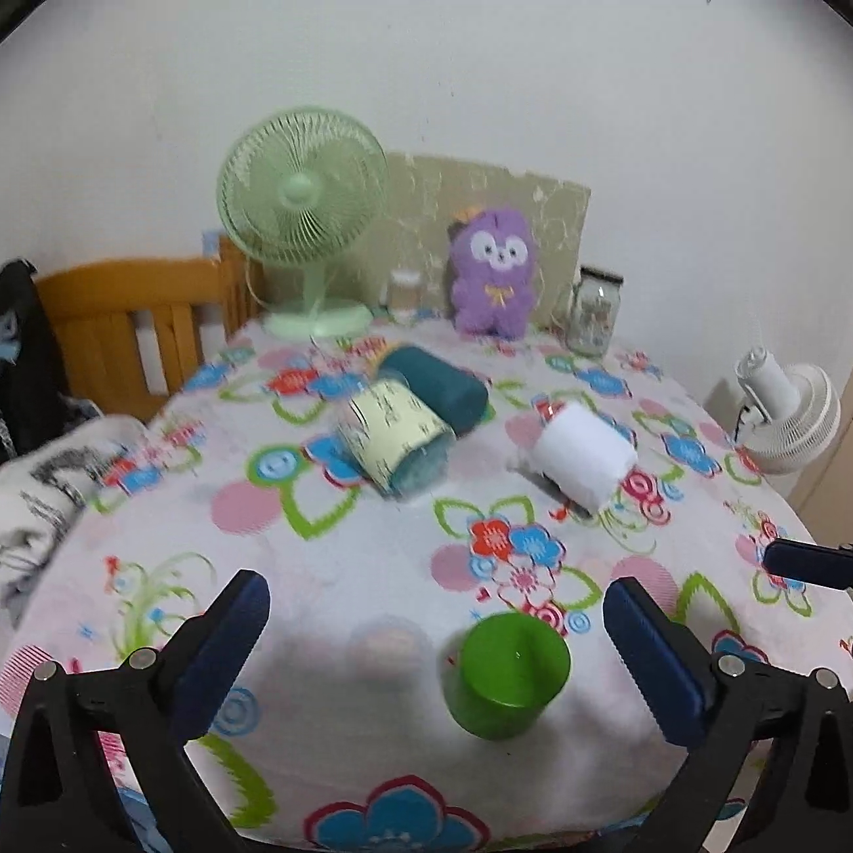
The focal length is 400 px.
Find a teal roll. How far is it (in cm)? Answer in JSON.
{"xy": [457, 395], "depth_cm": 33.8}
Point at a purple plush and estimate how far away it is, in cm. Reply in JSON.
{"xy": [493, 252], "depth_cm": 56.3}
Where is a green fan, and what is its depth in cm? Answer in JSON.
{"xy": [304, 182], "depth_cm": 37.0}
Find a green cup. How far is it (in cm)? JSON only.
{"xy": [515, 661], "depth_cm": 15.3}
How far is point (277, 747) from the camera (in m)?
0.14
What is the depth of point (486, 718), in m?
0.15
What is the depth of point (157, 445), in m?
0.31
